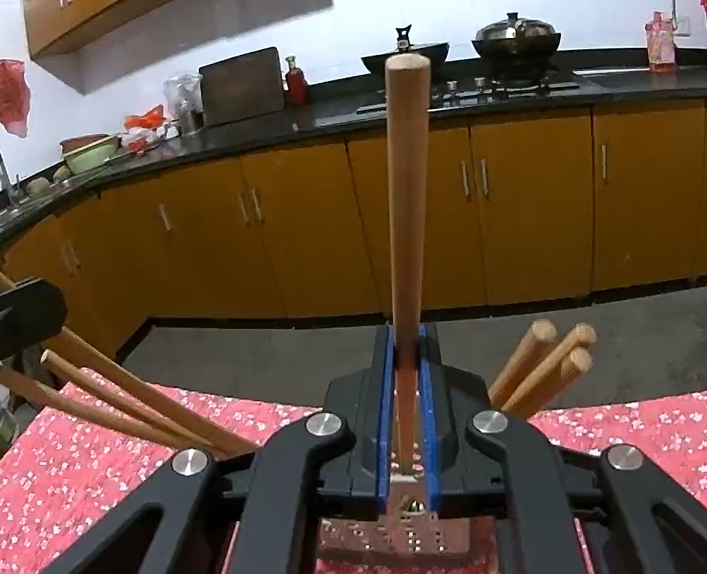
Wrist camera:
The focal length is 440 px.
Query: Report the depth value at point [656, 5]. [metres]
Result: Approx. 1.194 metres
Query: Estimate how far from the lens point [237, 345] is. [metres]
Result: Approx. 1.745 metres
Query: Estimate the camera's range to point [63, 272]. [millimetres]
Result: Approx. 1443 millimetres
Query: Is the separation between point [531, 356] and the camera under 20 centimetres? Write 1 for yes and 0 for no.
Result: 1
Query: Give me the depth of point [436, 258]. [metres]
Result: Approx. 1.438 metres
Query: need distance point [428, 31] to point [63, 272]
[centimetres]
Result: Approx. 176.6 centimetres
